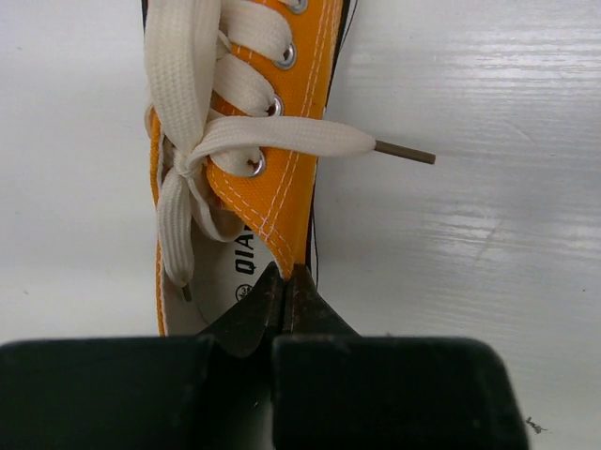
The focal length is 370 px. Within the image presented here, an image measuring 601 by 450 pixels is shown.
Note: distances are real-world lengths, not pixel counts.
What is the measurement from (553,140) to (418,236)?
69mm

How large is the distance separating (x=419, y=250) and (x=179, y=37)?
135 mm

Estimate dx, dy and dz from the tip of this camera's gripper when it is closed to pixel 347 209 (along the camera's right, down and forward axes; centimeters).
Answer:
(2.7, -2.6, 2.8)

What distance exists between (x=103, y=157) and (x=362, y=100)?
0.136m

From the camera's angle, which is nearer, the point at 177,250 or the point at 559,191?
the point at 177,250

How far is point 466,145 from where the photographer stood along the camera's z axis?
159 mm

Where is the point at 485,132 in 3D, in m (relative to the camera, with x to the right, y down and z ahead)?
(0.078, -0.042, 0.156)

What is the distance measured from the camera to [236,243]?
0.139m

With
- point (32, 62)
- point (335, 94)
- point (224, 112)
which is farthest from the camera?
point (32, 62)

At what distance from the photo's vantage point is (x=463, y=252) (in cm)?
17.4

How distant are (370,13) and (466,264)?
0.120 m

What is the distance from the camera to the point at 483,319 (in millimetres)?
183

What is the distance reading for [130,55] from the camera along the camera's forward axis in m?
0.173

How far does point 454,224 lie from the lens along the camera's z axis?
171mm

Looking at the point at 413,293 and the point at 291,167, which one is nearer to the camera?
the point at 291,167

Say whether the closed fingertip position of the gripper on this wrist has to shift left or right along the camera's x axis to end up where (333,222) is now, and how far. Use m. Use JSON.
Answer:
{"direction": "right", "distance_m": 0.021}

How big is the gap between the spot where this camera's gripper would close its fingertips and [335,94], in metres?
0.080

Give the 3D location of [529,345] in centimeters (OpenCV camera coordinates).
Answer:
(11.4, 5.8, 18.3)

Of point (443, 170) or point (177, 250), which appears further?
point (443, 170)

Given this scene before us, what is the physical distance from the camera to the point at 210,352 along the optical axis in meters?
0.039

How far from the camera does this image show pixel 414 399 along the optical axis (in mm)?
30

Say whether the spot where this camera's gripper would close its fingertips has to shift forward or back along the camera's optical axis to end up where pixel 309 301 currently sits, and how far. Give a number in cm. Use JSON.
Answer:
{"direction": "back", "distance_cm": 5.1}

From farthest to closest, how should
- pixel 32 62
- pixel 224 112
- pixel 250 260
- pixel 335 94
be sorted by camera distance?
pixel 32 62 > pixel 335 94 > pixel 250 260 > pixel 224 112

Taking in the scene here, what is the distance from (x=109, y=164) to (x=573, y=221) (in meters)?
0.226

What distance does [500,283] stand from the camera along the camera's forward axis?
176 mm

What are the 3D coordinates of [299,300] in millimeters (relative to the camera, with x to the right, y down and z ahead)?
(-1, 19, 99)

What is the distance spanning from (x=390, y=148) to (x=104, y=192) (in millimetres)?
152
